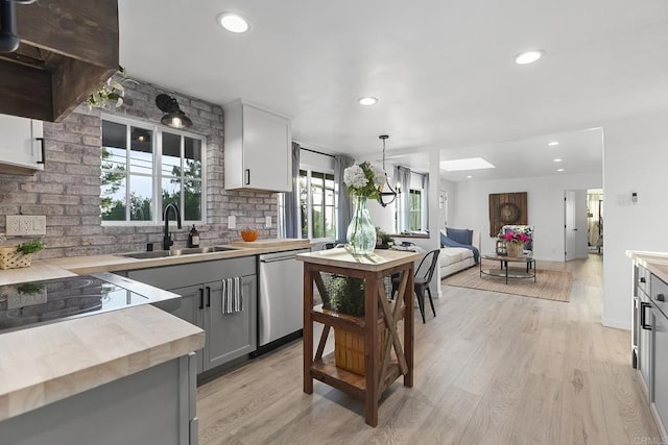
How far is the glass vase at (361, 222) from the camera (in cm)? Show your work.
Edge pixels: (365, 198), (359, 255)
True size ~ 38.6 cm
Size in the image = sqrt((365 - 359)**2 + (255 - 198)**2) = 57 px
Focal length ~ 320 px
Depth = focal length * true size / size in the image = 320 * 38.6 / 57 = 216.7 cm
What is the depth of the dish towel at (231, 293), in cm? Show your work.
Edge pixels: (232, 277), (232, 314)
True size ~ 28.2 cm
Size in the image = 314 - 277 = 37 px
Depth = focal length * true size / size in the image = 320 * 28.2 / 37 = 243.9 cm
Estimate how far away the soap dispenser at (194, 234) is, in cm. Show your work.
Edge pixels: (194, 224), (194, 247)
True size ~ 20.6 cm
Size in the image = 247 - 224 = 23 px
Depth = focal length * true size / size in the image = 320 * 20.6 / 23 = 286.6 cm
